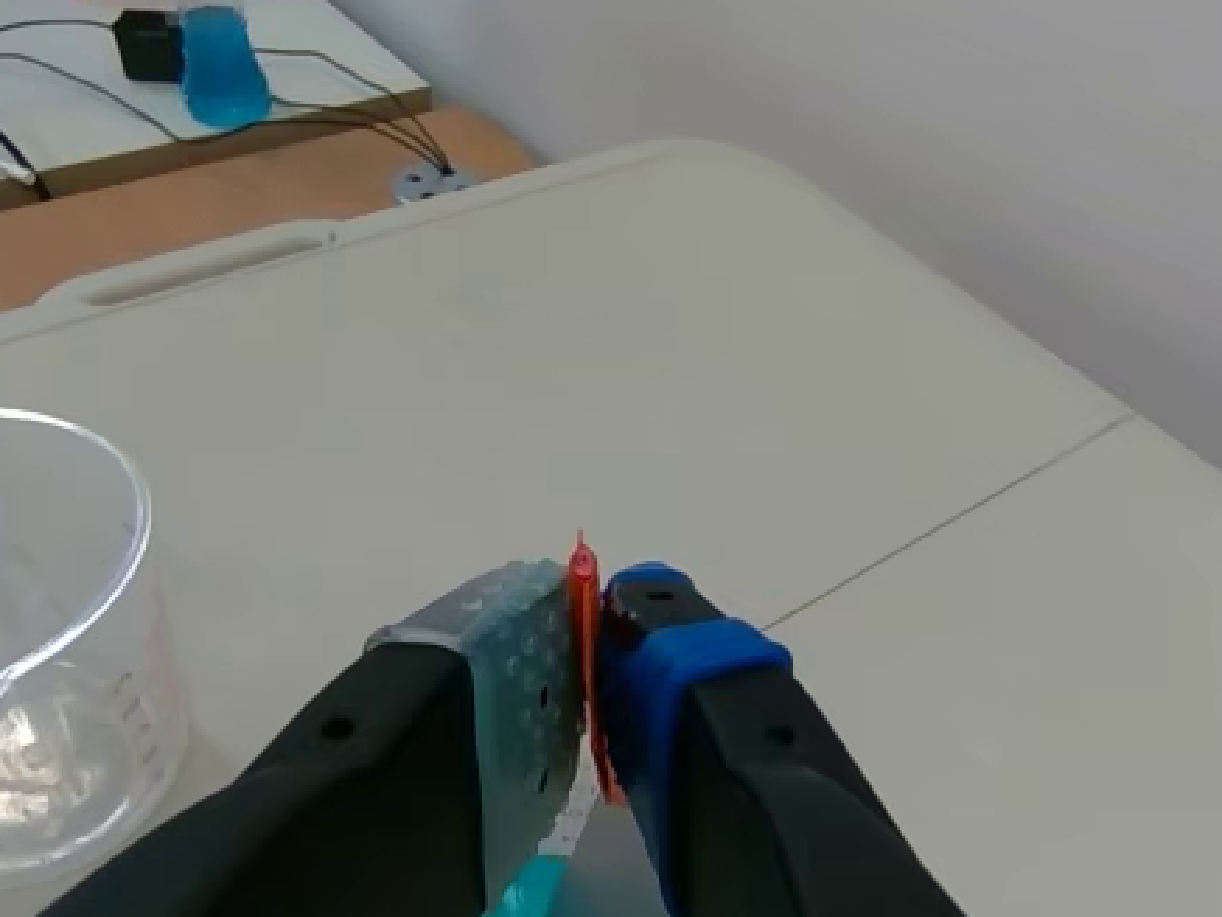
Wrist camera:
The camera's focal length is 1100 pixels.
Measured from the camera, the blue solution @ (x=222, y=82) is 34.9 inches away.
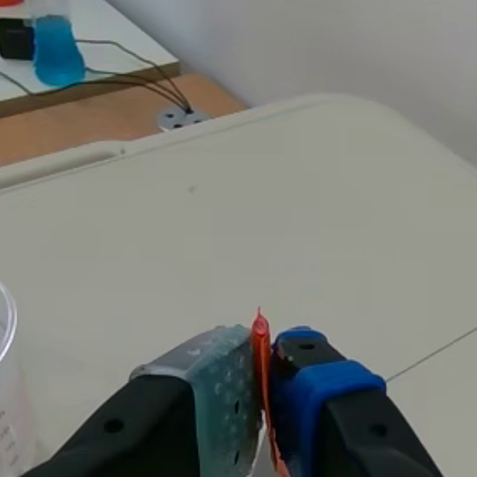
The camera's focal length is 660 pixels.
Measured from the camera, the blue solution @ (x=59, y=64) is 35.6 inches away.
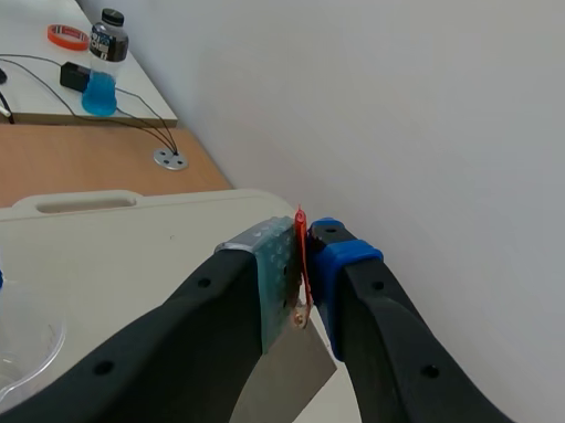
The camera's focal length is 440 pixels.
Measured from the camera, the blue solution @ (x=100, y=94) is 36.5 inches away.
